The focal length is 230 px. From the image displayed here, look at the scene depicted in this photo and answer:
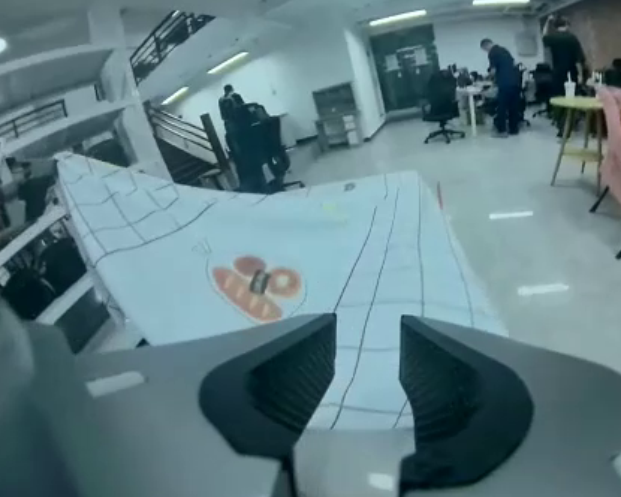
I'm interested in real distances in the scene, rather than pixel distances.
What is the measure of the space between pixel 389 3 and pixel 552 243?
16.262 ft

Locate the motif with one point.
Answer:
(253, 282)

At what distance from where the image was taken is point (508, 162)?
1.607 meters

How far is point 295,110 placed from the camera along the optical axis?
4175 millimetres

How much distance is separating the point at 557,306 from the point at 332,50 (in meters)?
4.721

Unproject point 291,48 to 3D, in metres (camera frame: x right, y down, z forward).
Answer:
(-0.614, -3.768, 3.404)

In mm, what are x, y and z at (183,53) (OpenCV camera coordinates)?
(-2714, -3472, 3258)

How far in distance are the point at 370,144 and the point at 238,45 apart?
3.548 m

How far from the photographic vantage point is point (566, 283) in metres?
0.653

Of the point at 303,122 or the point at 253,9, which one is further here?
the point at 303,122

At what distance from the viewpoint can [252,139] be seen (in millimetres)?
1653

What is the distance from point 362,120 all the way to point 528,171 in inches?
126.56

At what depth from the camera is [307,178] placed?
3.120 meters

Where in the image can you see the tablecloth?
(335, 247)

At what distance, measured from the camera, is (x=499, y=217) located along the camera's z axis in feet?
3.828

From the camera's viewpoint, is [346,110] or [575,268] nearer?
[575,268]

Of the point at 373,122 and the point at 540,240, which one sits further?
the point at 373,122

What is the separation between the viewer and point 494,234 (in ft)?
3.575

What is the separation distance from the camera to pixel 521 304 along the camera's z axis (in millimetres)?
740
